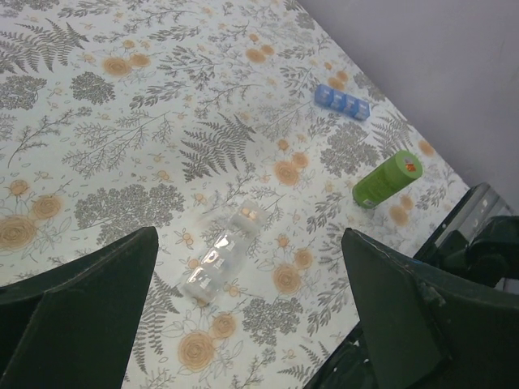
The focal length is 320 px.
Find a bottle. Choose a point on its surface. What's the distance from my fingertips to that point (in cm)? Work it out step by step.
Where the fingertips would meet: pixel (250, 236), depth ≈ 14.9 cm
Bottle: pixel (397, 172), depth ≈ 45.7 cm
Forward = object depth - fingertip depth = 45.7 - 14.9 = 30.8 cm
Right of the fingertips ≈ 21.0 cm
Down from the fingertips ≈ -5.4 cm
Distance = √(forward² + right² + down²) = √(30.8² + 21.0² + (-5.4)²) = 37.7 cm
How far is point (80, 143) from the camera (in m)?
0.415
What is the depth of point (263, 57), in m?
0.625
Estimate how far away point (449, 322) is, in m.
0.069
